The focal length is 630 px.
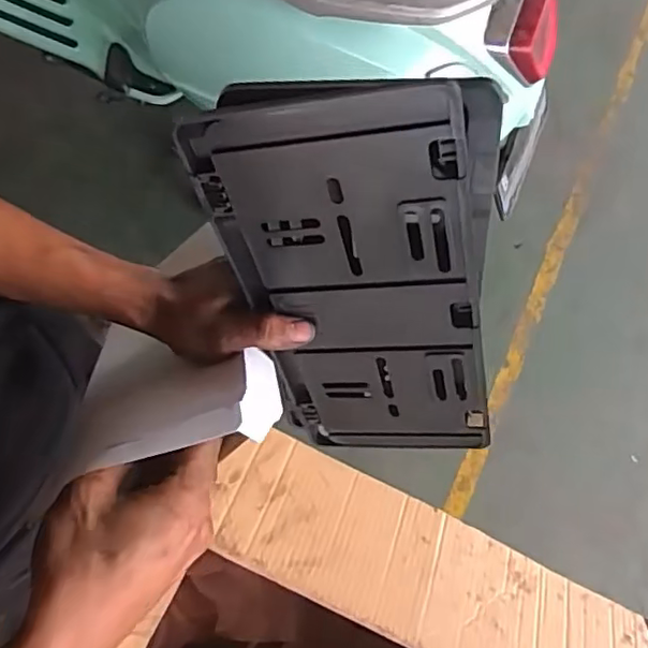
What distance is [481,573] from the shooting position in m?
0.737

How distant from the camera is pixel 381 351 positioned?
0.408 metres

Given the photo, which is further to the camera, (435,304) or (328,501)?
(328,501)

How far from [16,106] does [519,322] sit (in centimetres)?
125.6

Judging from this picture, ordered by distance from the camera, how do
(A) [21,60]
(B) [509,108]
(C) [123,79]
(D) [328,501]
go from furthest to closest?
1. (A) [21,60]
2. (C) [123,79]
3. (B) [509,108]
4. (D) [328,501]

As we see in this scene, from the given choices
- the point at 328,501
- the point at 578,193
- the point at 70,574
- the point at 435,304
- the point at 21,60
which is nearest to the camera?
the point at 70,574

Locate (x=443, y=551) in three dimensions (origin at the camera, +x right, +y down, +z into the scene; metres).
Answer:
(0.140, 0.266, 0.739)

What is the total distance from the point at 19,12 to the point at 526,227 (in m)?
1.158

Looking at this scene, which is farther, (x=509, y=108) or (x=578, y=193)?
(x=578, y=193)

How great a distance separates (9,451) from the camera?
411mm

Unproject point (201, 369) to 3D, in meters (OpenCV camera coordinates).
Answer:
(-0.081, 0.030, 0.419)

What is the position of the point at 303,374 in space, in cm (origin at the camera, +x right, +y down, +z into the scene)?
(-1.5, 3.6, 44.5)

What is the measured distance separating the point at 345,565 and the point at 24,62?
1290 millimetres

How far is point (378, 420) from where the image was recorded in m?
0.462

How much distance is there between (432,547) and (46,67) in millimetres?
1287

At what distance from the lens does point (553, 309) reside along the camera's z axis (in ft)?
5.025

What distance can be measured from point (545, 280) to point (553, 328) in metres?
0.119

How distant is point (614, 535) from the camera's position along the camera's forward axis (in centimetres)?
141.9

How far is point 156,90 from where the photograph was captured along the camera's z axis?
113.0 centimetres

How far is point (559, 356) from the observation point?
4.989 feet

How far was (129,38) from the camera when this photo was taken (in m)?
1.122

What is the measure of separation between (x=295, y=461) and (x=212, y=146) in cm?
50.4

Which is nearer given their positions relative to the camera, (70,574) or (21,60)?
(70,574)
